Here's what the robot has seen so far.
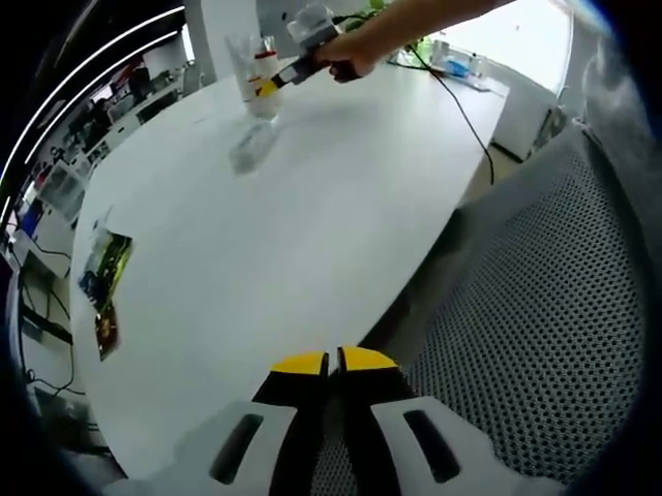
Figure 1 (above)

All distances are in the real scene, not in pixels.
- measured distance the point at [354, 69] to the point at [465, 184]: 240 millimetres
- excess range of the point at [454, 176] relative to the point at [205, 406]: 125 millimetres
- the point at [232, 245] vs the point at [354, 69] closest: The point at [232, 245]
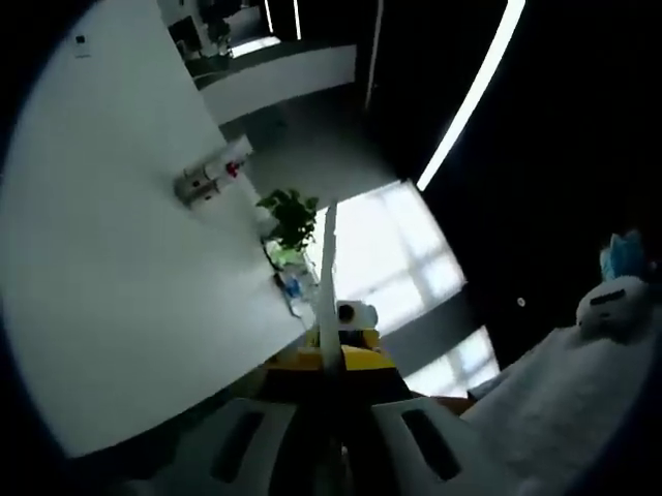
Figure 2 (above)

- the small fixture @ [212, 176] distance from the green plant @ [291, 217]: 829 millimetres
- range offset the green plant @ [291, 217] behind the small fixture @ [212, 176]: 829 millimetres
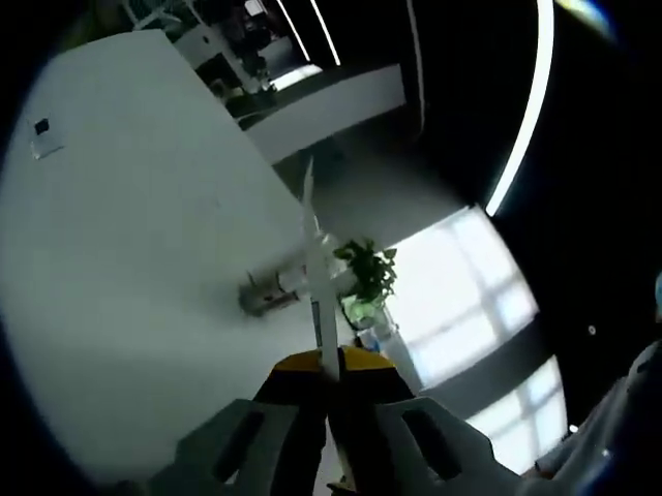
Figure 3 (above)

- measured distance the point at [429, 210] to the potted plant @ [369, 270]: 1976 millimetres
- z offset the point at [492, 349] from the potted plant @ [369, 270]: 735 millimetres
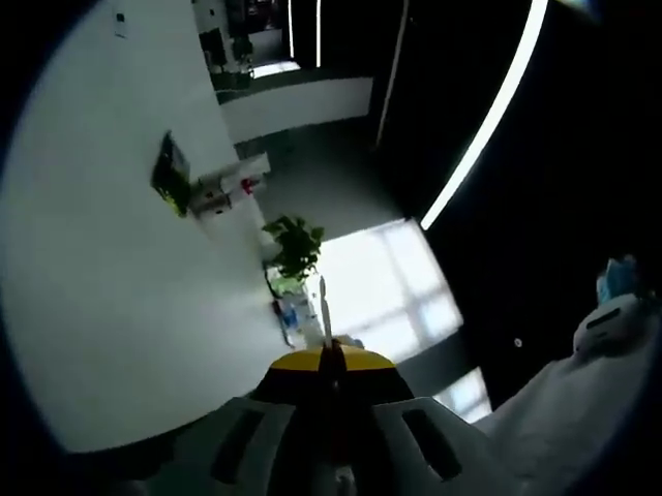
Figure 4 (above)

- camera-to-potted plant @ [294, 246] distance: 1210 millimetres
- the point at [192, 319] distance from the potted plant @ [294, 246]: 945 millimetres
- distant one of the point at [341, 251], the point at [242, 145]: The point at [242, 145]
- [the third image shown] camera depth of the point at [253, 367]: 275 millimetres
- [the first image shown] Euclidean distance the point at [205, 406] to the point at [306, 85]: 668 millimetres
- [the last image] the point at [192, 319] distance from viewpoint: 273 millimetres
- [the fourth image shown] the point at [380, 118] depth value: 2965 millimetres
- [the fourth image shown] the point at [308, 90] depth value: 2309 millimetres
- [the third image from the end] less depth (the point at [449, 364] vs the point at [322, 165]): The point at [449, 364]
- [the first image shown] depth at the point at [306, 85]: 472 millimetres
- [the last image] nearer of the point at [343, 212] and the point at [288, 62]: The point at [343, 212]
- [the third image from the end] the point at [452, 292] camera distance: 2584 millimetres
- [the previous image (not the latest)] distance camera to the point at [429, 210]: 2656 millimetres
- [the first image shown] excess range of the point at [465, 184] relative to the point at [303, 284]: 60 millimetres
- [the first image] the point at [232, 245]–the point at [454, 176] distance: 269 millimetres
